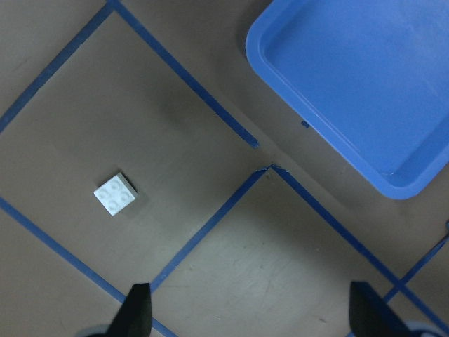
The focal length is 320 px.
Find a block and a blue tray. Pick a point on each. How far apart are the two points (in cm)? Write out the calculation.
Block: pixel (116, 193), depth ≈ 35.7 cm
Blue tray: pixel (359, 66), depth ≈ 36.7 cm
Offset across the image ≈ 30.7 cm
Depth offset = 36.7 - 35.7 = 1.0 cm
Distance = √(offset across the image² + depth offset²) = √(30.7² + 1.0²) = 30.7 cm
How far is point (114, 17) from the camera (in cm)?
33.7
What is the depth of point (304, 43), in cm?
35.8
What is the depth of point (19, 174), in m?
0.35
